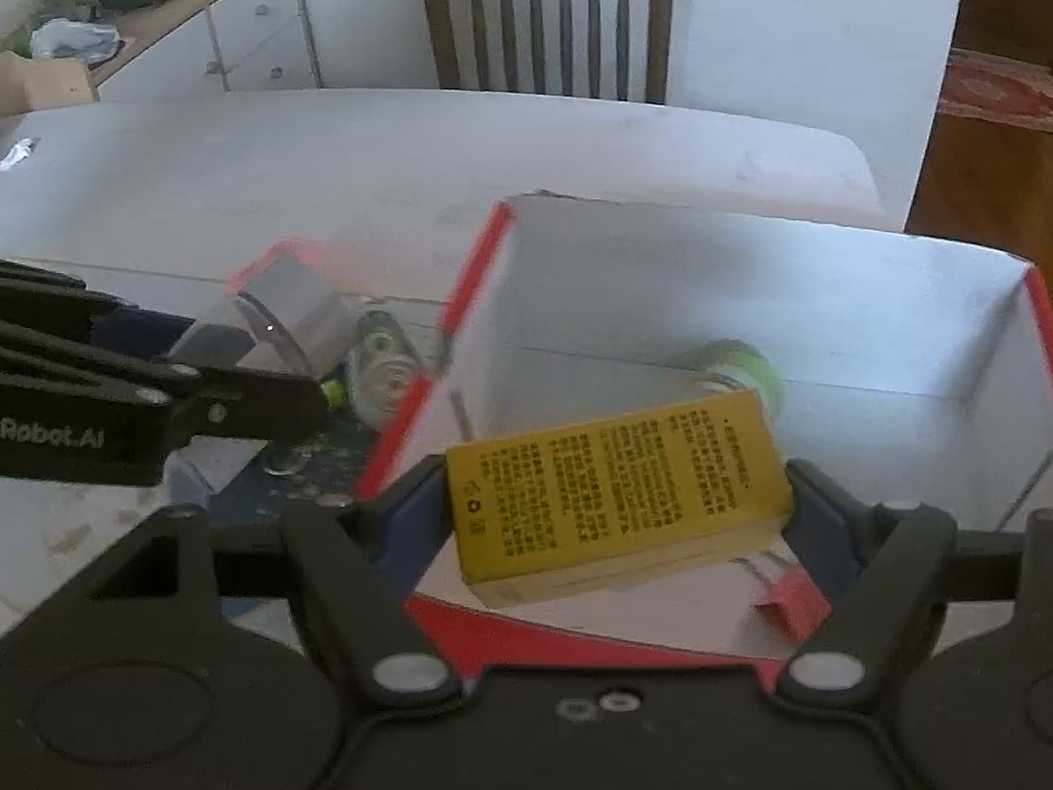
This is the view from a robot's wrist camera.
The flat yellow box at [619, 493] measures 31 mm across.
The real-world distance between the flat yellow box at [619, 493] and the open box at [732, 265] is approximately 247 mm.
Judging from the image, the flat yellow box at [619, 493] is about 61 mm long.
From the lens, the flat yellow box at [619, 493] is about 124 mm away.
